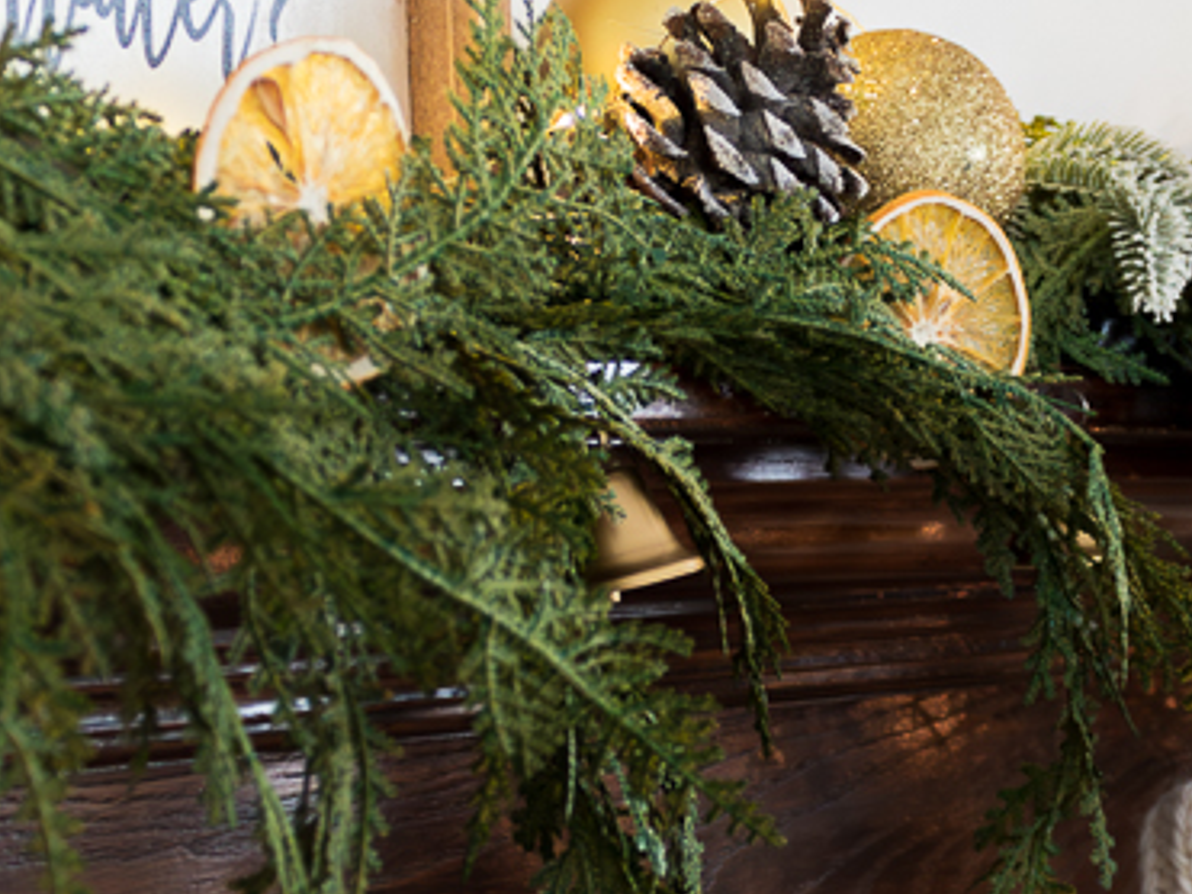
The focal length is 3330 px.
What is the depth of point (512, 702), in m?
0.824
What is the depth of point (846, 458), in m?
0.968
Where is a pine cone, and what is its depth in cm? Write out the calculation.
Location: (747, 110)
Edge pixels: (634, 136), (849, 75)
Size in pixels = sqrt((849 - 634)^2 + (136 - 75)^2) = 223 px
Actual size: about 6.7 cm
Depth = focal length * actual size / size in pixels = 3330 * 6.7 / 223 = 100.0 cm
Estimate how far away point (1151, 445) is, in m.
1.112
